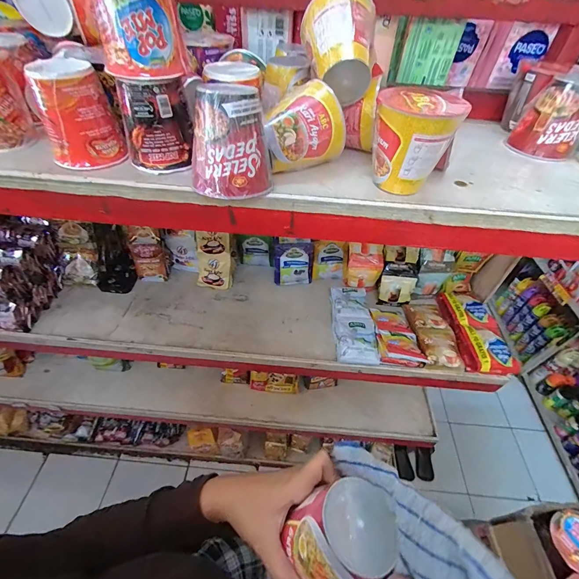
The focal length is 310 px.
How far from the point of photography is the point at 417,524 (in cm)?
21.9

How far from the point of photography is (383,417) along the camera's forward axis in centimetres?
101.3

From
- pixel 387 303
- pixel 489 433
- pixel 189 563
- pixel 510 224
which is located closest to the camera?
pixel 189 563

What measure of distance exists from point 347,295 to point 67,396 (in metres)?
1.024

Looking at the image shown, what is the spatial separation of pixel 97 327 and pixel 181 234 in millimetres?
309

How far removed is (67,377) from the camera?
1.091 meters

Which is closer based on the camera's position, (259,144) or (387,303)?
(259,144)

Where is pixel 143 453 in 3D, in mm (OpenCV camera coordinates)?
(-648, 731, 1367)

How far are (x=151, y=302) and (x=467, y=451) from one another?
156.5 cm

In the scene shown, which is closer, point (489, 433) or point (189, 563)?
point (189, 563)

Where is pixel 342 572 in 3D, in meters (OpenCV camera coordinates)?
(0.040, 0.212, 0.230)

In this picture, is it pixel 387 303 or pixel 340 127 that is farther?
pixel 387 303

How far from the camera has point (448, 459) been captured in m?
1.428

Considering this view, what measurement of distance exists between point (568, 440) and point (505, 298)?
813 millimetres

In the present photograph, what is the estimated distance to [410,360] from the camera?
2.153 ft

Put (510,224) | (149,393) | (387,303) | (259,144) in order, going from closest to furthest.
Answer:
(259,144)
(510,224)
(387,303)
(149,393)

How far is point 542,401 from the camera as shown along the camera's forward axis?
5.110ft

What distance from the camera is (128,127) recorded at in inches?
16.33

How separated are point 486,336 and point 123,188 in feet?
2.524

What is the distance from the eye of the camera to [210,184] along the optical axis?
0.361 metres

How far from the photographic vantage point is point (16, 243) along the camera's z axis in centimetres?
73.8

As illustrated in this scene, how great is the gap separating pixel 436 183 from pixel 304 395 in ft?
2.660

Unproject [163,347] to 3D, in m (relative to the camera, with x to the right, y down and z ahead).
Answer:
(-0.282, 0.131, 0.688)
